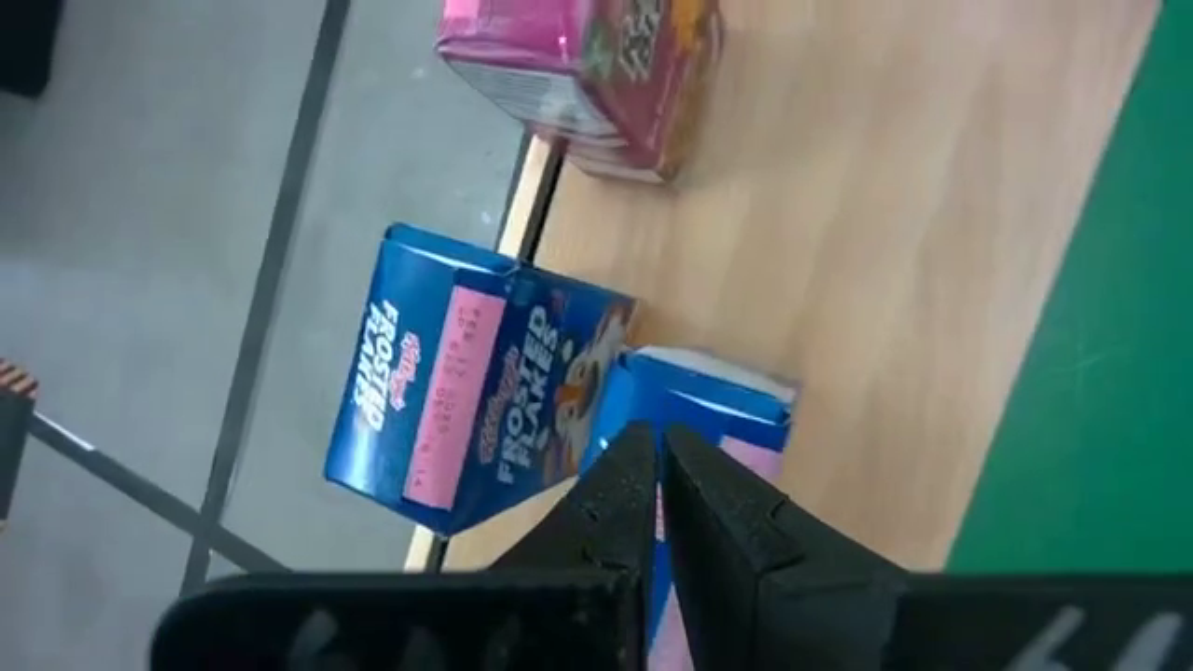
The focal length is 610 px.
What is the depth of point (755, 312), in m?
0.241
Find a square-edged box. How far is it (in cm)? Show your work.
Pixel: (491, 336)
Edge pixels: (425, 523), (513, 260)
Size in the image = √((513 − 425)² + (523 − 260)²) = 277 px
True size ≈ 6.8 cm
Distance = focal length × true size ÷ size in the image = 610 × 6.8 ÷ 277 = 15.0 cm
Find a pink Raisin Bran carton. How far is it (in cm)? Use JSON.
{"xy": [593, 66], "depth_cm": 14.6}
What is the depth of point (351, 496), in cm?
137.7
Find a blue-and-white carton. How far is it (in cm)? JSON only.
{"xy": [673, 384], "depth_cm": 12.5}
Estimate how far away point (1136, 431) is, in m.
0.234
